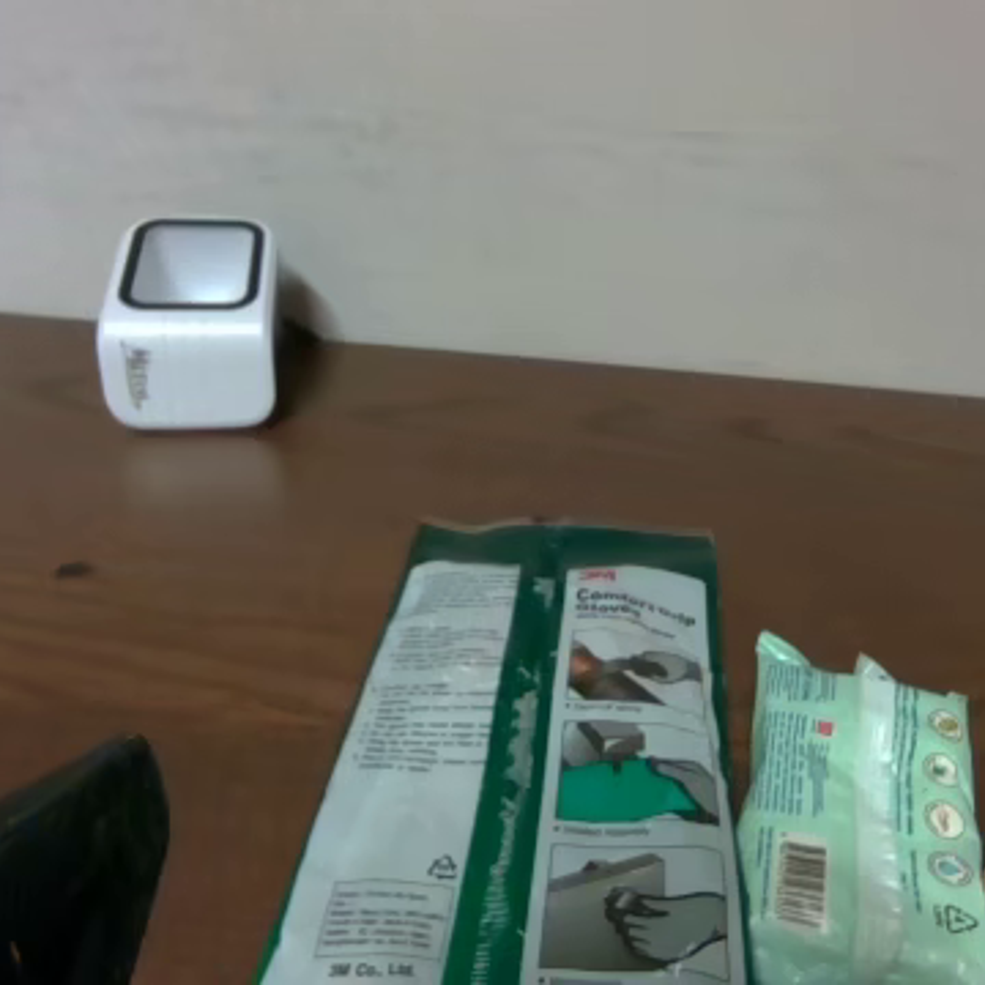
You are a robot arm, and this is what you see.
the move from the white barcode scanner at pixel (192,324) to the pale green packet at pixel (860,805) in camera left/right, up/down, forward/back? right 294 mm, then down 187 mm, then back 174 mm
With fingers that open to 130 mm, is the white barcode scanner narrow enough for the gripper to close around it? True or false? true
